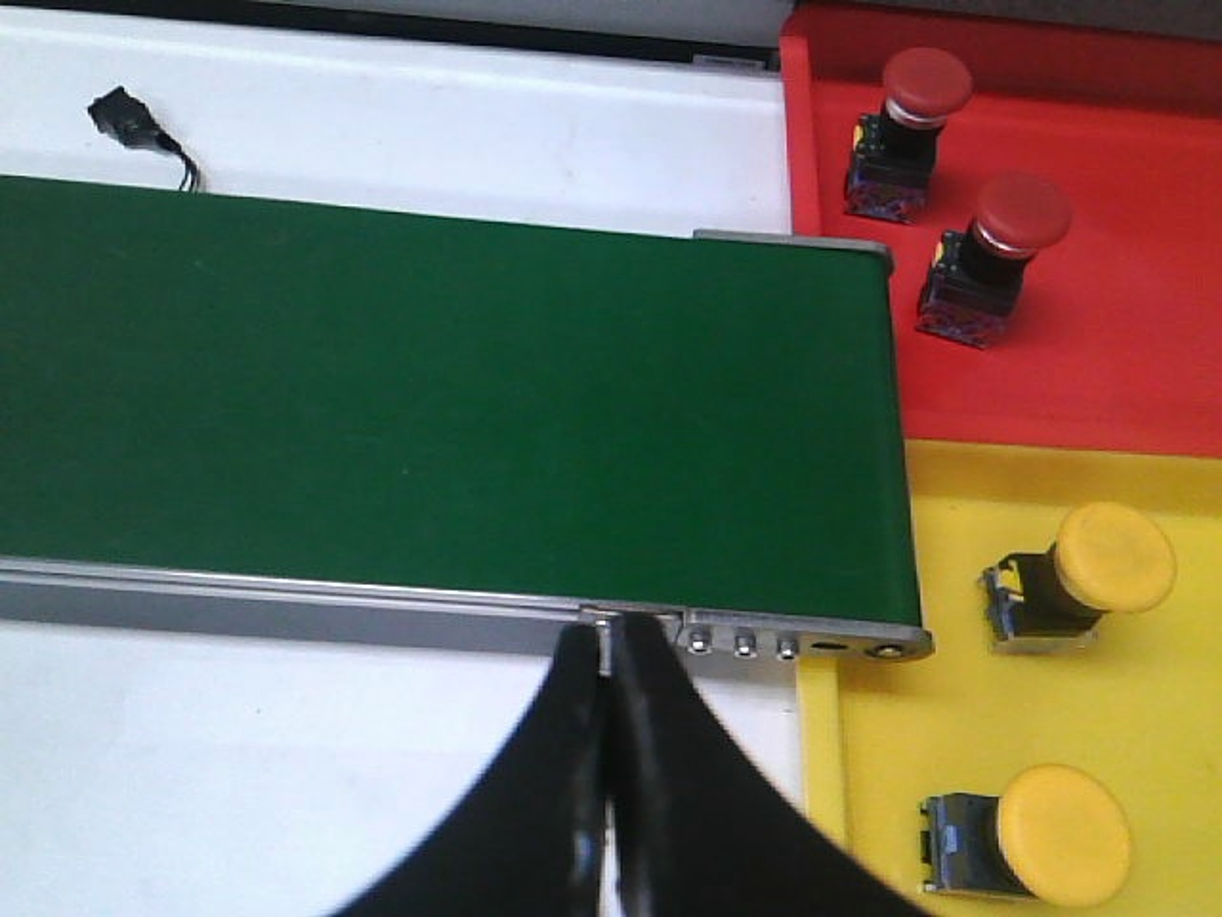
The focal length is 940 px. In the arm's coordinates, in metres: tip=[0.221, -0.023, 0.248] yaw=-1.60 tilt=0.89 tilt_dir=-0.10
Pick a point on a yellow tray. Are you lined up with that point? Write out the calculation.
Yellow tray: pixel (957, 763)
Going straight down, the gripper lands at: (571, 881)
Error right in the picture ≈ 0.140 m
Error up in the picture ≈ 0.038 m
Picture right, in the arm's axes = (cos(yaw), sin(yaw)) = (cos(-1.60), sin(-1.60)) = (-0.029, -1.000)
Picture up, in the arm's axes = (-sin(yaw), cos(yaw)) = (1.000, -0.029)
Move = error right · picture right + error up · picture up = 0.140 · (-0.029, -1.000) + 0.038 · (1.000, -0.029) = (0.034, -0.141) m
New position = tip + move = (0.221, -0.023) + (0.034, -0.141) = (0.255, -0.164) m
Distance to move = √(0.034² + (-0.141)²) = 0.145 m
Lined up (within 0.02 m)? 0.145 ≥ 0.02, so no
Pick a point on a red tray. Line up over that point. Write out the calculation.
Red tray: pixel (1108, 268)
Going straight down, the gripper lands at: (571, 881)
Error right in the picture ≈ 0.257 m
Error up in the picture ≈ 0.267 m
Picture right, in the arm's axes = (cos(yaw), sin(yaw)) = (cos(-1.60), sin(-1.60)) = (-0.029, -1.000)
Picture up, in the arm's axes = (-sin(yaw), cos(yaw)) = (1.000, -0.029)
Move = error right · picture right + error up · picture up = 0.257 · (-0.029, -1.000) + 0.267 · (1.000, -0.029) = (0.260, -0.265) m
New position = tip + move = (0.221, -0.023) + (0.260, -0.265) = (0.481, -0.288) m
Distance to move = √(0.260² + (-0.265)²) = 0.371 m
Lined up before the move (within 0.02 m)? 0.371 ≥ 0.02, so no
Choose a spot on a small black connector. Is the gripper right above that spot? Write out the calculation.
Small black connector: pixel (130, 121)
Going straight down, the gripper lands at: (571, 881)
Error right in the picture ≈ -0.213 m
Error up in the picture ≈ 0.328 m
Picture right, in the arm's axes = (cos(yaw), sin(yaw)) = (cos(-1.60), sin(-1.60)) = (-0.029, -1.000)
Picture up, in the arm's axes = (-sin(yaw), cos(yaw)) = (1.000, -0.029)
Move = error right · picture right + error up · picture up = -0.213 · (-0.029, -1.000) + 0.328 · (1.000, -0.029) = (0.334, 0.203) m
New position = tip + move = (0.221, -0.023) + (0.334, 0.203) = (0.555, 0.180) m
Distance to move = √(0.334² + 0.203²) = 0.391 m
Lined up (within 0.02 m)? 0.391 ≥ 0.02, so no
